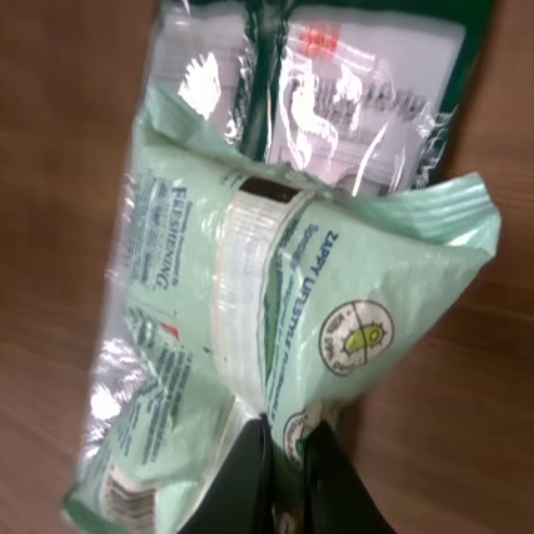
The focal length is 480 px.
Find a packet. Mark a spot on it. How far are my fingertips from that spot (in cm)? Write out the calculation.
Where the fingertips would meet: at (287, 442), depth ≈ 9.5 cm
Packet: at (377, 58), depth ≈ 16.1 cm
Forward = object depth - fingertip depth = 16.1 - 9.5 = 6.6 cm
Right of the fingertips ≈ 3.0 cm
Down from the fingertips ≈ -10.5 cm
Total distance = sqrt(forward^2 + right^2 + down^2) = sqrt(6.6^2 + 3.0^2 + (-10.5)^2) = 12.8 cm
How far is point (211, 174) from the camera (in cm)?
9.8
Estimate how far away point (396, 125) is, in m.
0.161
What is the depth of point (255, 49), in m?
0.183
